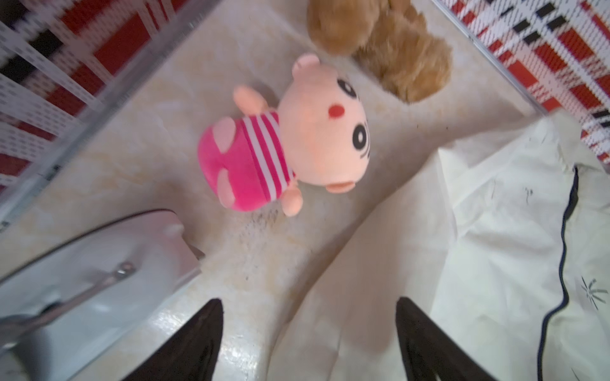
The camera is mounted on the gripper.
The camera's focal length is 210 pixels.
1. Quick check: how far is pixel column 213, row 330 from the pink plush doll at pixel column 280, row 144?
~143 mm.
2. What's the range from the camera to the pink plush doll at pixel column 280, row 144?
~196 mm.
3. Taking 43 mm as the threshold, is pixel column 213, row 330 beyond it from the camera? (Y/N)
Y.
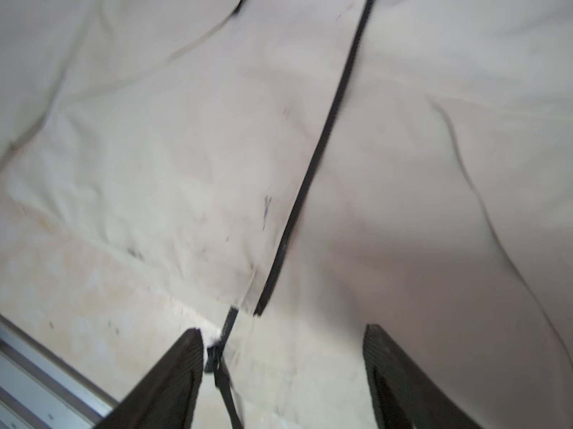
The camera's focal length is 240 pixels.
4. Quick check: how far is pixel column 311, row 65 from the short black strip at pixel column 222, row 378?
~266 mm.
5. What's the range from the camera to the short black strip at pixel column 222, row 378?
~190 mm.
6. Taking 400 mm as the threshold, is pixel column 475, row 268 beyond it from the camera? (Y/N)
N.
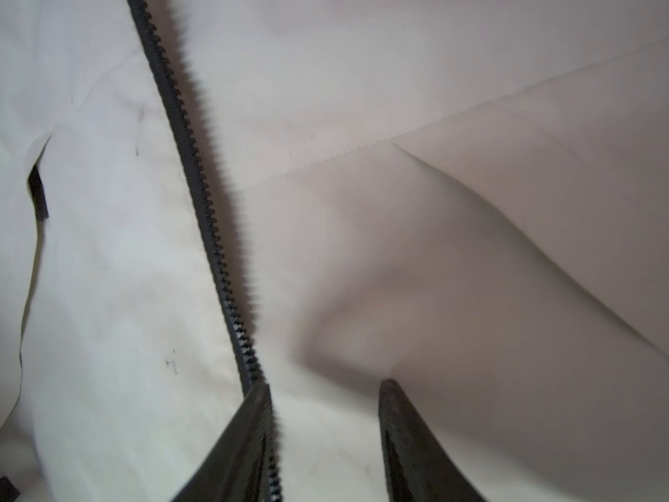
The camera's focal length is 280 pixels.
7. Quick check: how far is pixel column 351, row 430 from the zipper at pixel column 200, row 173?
~119 mm.
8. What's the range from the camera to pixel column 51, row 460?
~180 mm.
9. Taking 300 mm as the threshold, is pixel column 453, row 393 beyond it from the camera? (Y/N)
N.
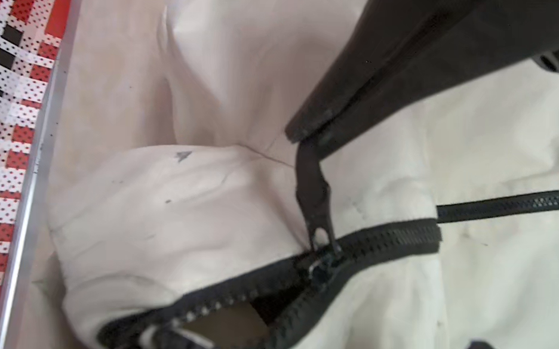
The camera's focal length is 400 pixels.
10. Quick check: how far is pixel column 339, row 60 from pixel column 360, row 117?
~16 mm.
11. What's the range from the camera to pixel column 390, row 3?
~89 mm.
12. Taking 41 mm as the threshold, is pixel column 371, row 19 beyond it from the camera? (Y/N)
Y.
